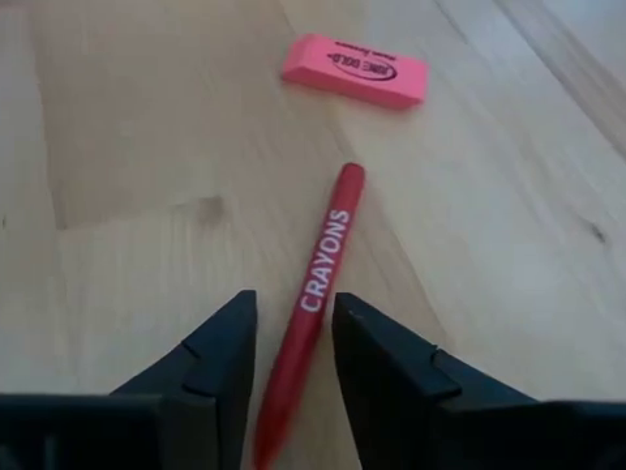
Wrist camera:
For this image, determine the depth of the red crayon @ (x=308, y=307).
About 10.5 cm.
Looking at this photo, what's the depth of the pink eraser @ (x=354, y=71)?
Looks like 14.2 cm.
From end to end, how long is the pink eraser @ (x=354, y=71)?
Best guess, 4.8 cm.
